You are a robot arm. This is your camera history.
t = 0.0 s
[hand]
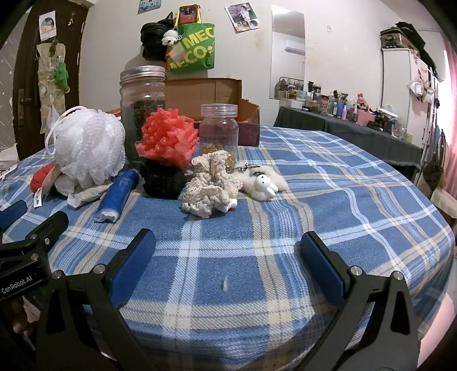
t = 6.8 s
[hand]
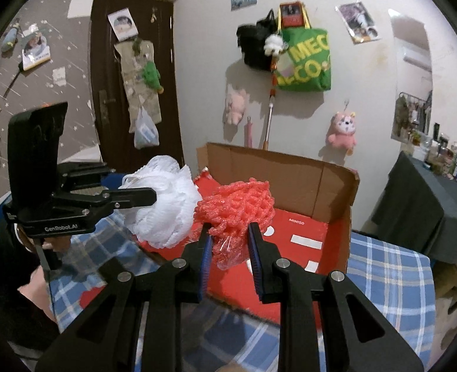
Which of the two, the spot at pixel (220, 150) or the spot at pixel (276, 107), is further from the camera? the spot at pixel (276, 107)
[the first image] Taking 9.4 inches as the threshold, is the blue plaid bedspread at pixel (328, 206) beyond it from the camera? no
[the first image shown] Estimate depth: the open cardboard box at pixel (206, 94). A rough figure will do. 19 inches
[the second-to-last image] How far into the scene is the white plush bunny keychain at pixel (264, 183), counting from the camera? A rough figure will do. 6 inches
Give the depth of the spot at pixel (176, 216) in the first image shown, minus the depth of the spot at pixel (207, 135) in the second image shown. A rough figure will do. -56 inches
